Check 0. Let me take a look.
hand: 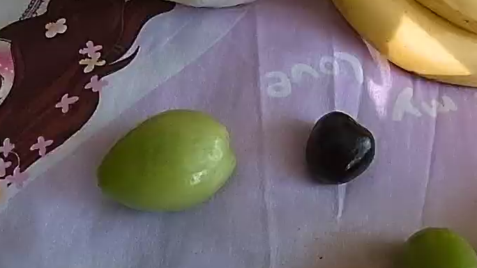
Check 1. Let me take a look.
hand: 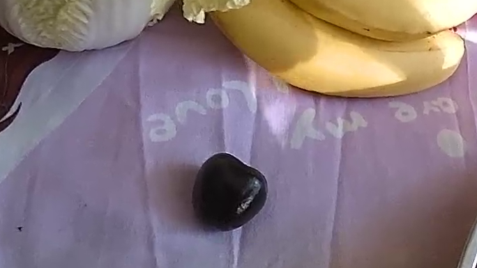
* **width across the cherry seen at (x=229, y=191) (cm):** 2.8
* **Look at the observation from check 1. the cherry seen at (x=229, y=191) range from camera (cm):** 16.5
